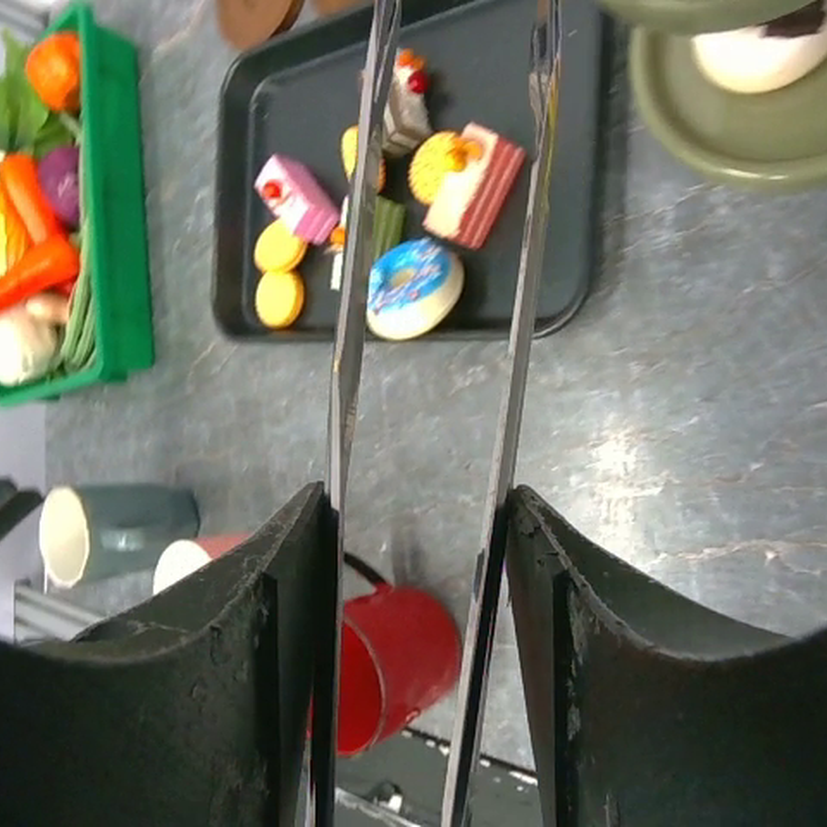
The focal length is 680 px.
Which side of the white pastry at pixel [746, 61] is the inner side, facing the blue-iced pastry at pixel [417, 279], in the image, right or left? Left
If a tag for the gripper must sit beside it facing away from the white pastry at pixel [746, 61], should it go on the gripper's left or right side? Left
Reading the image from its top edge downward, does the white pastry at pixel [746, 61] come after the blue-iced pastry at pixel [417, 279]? No
